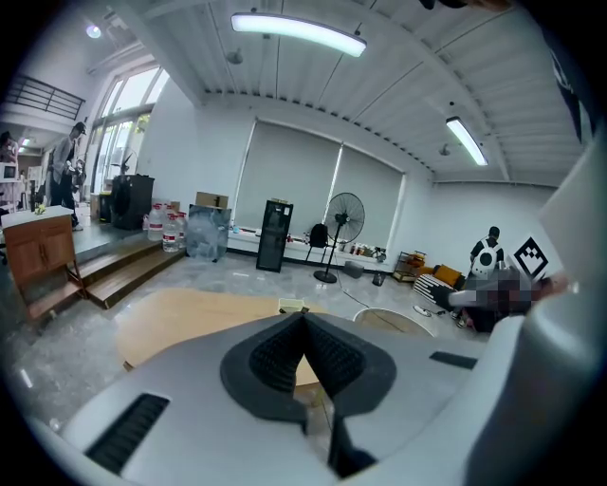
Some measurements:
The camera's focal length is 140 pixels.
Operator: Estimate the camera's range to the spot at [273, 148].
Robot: 2.45 m
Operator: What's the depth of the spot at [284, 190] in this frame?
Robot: 2.68 m
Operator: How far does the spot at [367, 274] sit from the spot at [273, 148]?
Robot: 3.35 m
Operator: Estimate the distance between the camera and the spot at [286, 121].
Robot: 2.25 m
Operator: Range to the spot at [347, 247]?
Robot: 3.07 m
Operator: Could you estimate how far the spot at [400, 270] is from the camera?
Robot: 3.31 m
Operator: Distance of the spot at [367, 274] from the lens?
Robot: 3.10 m
